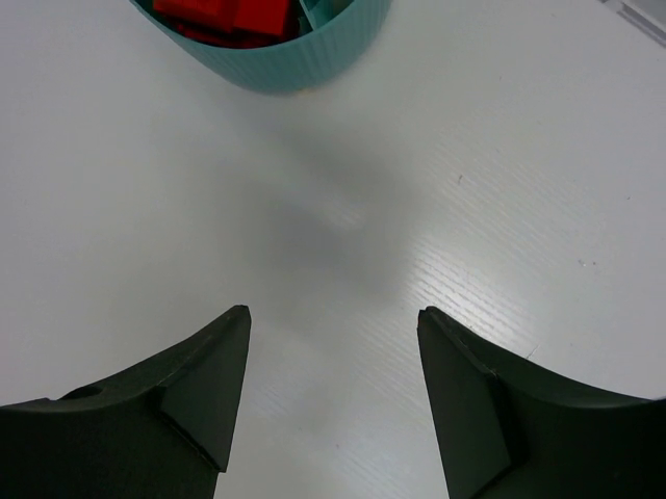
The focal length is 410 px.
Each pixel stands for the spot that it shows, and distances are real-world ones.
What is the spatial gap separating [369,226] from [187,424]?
0.213 meters

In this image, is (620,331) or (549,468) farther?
(620,331)

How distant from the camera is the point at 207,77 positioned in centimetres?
28.2

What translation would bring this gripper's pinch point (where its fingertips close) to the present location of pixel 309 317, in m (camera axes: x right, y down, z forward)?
(-0.019, 0.023, 0.144)

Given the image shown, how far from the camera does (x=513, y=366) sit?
0.292ft

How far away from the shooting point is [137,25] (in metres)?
0.282

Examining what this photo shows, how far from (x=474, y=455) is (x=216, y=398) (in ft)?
0.211

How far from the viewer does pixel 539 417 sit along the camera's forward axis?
6.2 centimetres

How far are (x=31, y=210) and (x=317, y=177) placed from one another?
0.706ft

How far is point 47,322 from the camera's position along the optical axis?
30.8 centimetres

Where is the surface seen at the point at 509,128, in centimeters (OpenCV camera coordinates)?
(11.3, -8.5, 27.3)

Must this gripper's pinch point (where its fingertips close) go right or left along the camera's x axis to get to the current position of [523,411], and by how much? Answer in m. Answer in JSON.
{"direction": "right", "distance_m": 0.033}

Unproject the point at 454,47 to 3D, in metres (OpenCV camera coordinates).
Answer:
(0.076, -0.138, 0.270)

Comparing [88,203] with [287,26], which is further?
[88,203]

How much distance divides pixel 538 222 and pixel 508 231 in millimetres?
21

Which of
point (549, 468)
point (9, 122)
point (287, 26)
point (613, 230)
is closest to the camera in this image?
point (549, 468)

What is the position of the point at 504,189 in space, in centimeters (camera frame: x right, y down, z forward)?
(11.1, -4.4, 27.6)

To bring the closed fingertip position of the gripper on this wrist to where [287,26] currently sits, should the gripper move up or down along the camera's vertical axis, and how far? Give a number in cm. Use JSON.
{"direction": "up", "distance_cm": 13.1}

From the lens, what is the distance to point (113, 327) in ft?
0.997

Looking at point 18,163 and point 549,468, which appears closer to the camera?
point 549,468

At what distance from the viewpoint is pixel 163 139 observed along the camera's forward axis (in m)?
0.288

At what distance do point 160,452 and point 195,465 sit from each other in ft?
0.068

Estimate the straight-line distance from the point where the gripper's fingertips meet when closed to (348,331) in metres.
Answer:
0.147

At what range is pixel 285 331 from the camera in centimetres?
29.5

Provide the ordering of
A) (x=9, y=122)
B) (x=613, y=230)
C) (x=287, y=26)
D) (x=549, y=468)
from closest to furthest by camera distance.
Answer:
1. (x=549, y=468)
2. (x=287, y=26)
3. (x=613, y=230)
4. (x=9, y=122)

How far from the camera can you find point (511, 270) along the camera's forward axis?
0.922 feet

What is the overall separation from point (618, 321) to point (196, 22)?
316 millimetres
